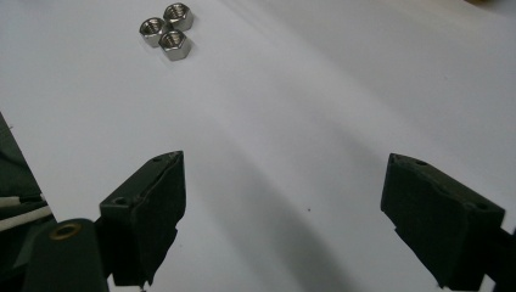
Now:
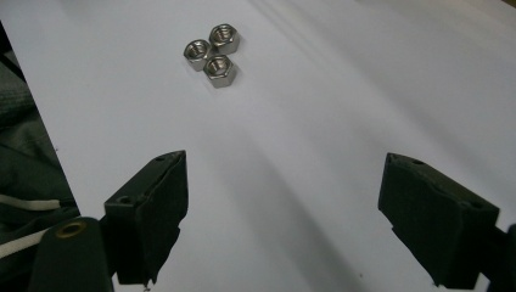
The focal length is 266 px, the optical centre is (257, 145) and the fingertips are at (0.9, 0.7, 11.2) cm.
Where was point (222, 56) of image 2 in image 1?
[176, 30]
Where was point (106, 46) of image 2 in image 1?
[62, 30]
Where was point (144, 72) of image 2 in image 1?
[101, 51]
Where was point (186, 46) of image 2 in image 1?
[142, 24]
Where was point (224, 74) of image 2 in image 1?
[178, 46]
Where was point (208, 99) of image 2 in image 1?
[166, 73]
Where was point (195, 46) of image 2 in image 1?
[150, 24]
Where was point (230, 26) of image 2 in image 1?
[183, 4]
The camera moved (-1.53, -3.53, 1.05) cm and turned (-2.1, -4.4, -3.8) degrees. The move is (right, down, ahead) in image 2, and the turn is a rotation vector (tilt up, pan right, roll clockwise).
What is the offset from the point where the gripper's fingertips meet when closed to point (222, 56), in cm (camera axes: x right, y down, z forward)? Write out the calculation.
Same point in image 1: (176, 30)
Lens distortion: small
With the camera's turn undone = (176, 30) rotated by (2.1, 4.4, 3.8) degrees = (205, 16)
Shift in y = 16 − 56 = -40 px
Pixels from centre = 16 − 145 = -129 px
Depth = (focal length × move down − pixels from centre × move ahead) / shift = (266 × (-3.53) − (-129) × 1.05) / (-40) = (-938.98 − (-135.45)) / (-40) = -803.53 / (-40) = 20.1 cm
Right of the camera = (x − centre x) × depth / focal length = (222 − 257) × 20.1 / 266 = -2.6 cm
Down from the camera = (y − centre y) × depth / focal length = (56 − 145) × 20.1 / 266 = -6.7 cm
Offset = (right, down, depth) − fingertips = (-2.6, -6.7, 20.1) − (0.9, 0.7, 11.2) = (-3.5, -7.4, 8.9) cm
Would the fingertips close on that exact spot? no
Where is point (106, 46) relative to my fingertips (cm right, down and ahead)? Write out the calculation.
Same point in image 1: (62, 30)
Lens distortion: small
With the camera's turn undone = (62, 30) rotated by (2.1, 4.4, 3.8) degrees = (97, 13)
Shift in y = 13 − 46 = -33 px
Pixels from centre = 13 − 145 = -132 px
Depth = (focal length × move down − pixels from centre × move ahead) / shift = (266 × (-3.53) − (-132) × 1.05) / (-33) = (-938.98 − (-138.6)) / (-33) = -800.38 / (-33) = 24.3 cm
Right of the camera ≈ -14.0 cm
Down from the camera ≈ -9.1 cm
Offset = (right, down, depth) − fingertips = (-14.0, -9.1, 24.3) − (0.9, 0.7, 11.2) = (-14.9, -9.8, 13.1) cm
Would the fingertips close on that exact spot? no
